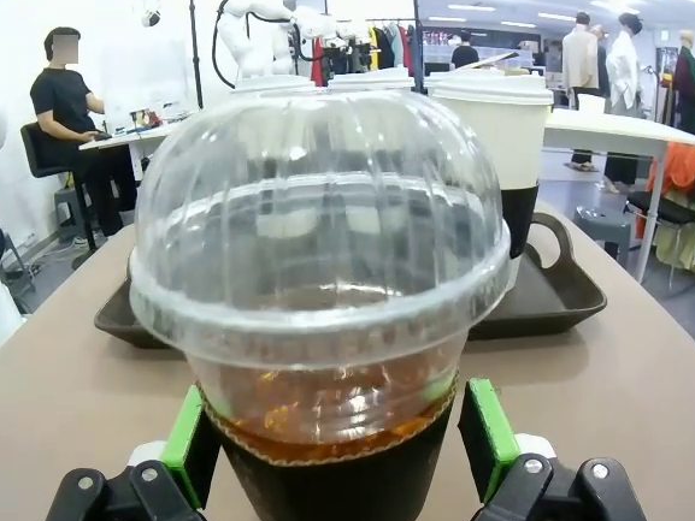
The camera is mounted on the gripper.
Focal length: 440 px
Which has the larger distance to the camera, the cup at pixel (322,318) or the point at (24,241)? The point at (24,241)
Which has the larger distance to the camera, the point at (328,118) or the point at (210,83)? The point at (210,83)
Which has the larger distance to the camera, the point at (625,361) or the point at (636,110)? The point at (636,110)
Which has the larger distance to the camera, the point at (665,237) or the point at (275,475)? The point at (665,237)
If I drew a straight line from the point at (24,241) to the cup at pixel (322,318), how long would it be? Roughly 3.56m
